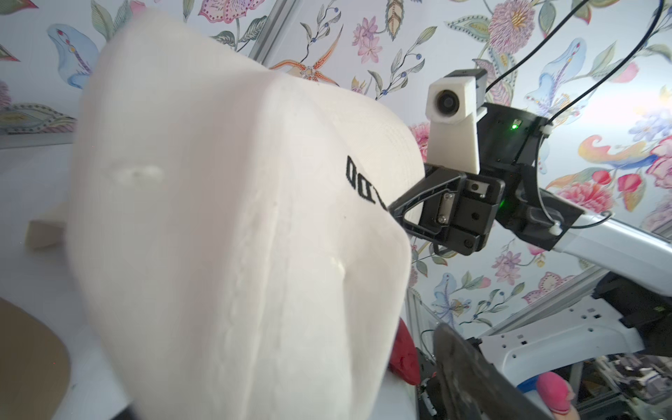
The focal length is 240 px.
Q: Checking: how far is the surface at (608, 252) from my camera right now? I need it in mm. A rough figure will do. Answer in JSON.
A: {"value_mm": 283}
Q: Where along the depth axis is the surface at (548, 404), counting from the camera? I need it in mm. A rough figure will do. Answer in JSON.
A: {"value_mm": 668}
Q: Is it the surface at (341, 83) or the surface at (515, 349) that's farther from the camera? Answer in JSON.
A: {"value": "surface at (341, 83)"}
